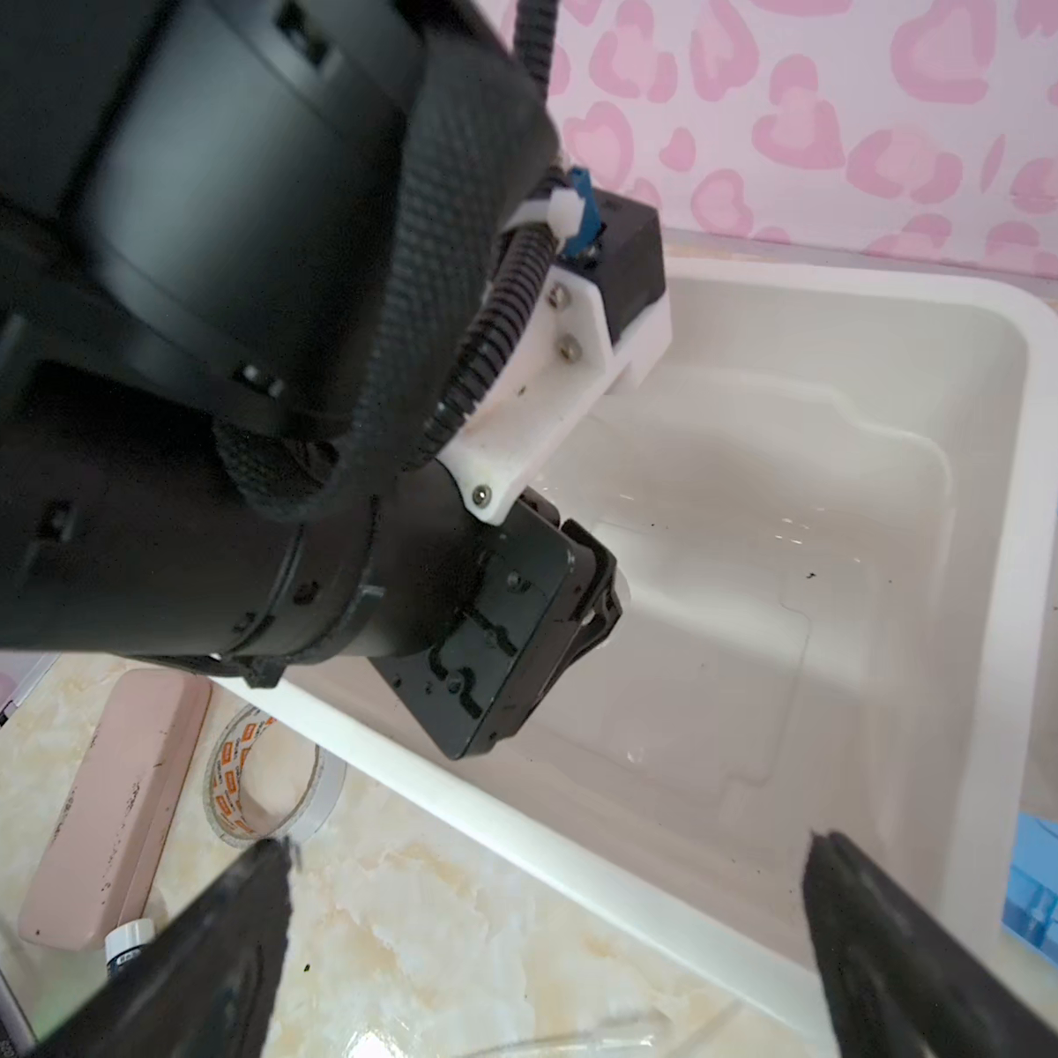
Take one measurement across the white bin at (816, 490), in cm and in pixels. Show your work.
Real size: about 23.9 cm
Opposite edges: (563, 891), (939, 277)
Size in pixels = sqrt((939 - 563)^2 + (891 - 277)^2) = 720 px
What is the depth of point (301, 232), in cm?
7.3
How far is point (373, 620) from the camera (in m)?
0.142
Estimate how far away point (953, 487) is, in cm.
24.9
